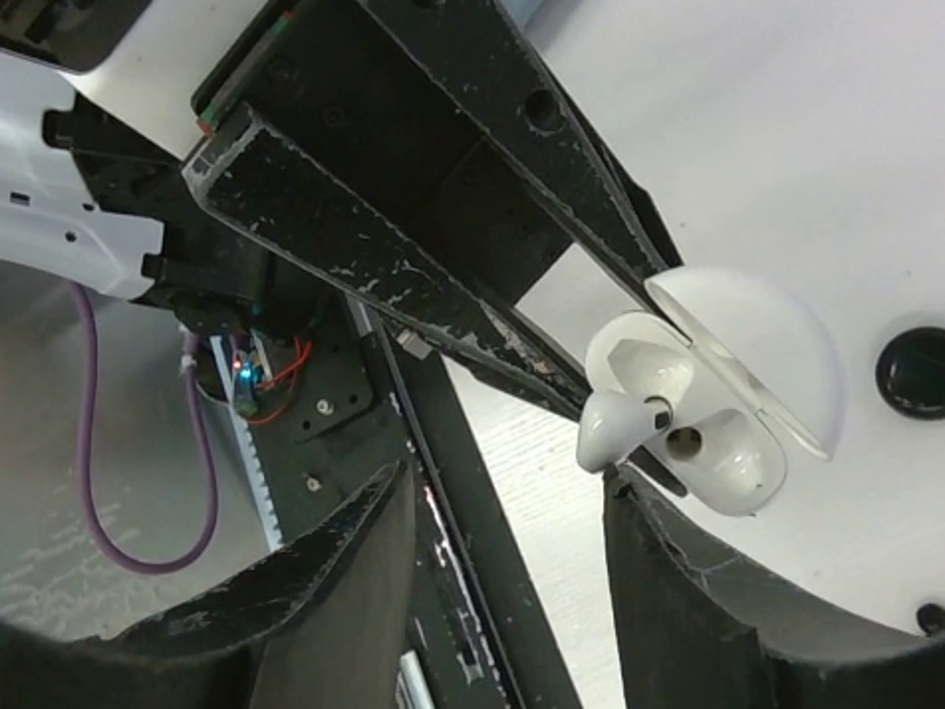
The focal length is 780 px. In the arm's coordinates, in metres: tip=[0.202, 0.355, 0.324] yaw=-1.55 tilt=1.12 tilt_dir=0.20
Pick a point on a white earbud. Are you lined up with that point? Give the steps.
White earbud: at (618, 424)
Where the gripper would land, going straight down: (704, 525)
Gap right in the image ≈ 0.021 m, ignoring height (the point only appears left of the landing spot because of the viewpoint)
Gap up in the image ≈ 0.011 m
Image right, in the arm's axes = (cos(yaw), sin(yaw)) = (cos(-1.55), sin(-1.55)) = (0.021, -1.000)
Image up, in the arm's axes = (-sin(yaw), cos(yaw)) = (1.000, 0.021)
Move = gap right * image right + gap up * image up = 0.021 * (0.021, -1.000) + 0.011 * (1.000, 0.021) = (0.011, -0.021) m
Goal = tip + move = (0.202, 0.355) + (0.011, -0.021) = (0.213, 0.334) m
Distance to move = sqrt(0.011^2 + (-0.021)^2) = 0.024 m
Lined up (within 0.02 m)? 0.024 >= 0.02, so no
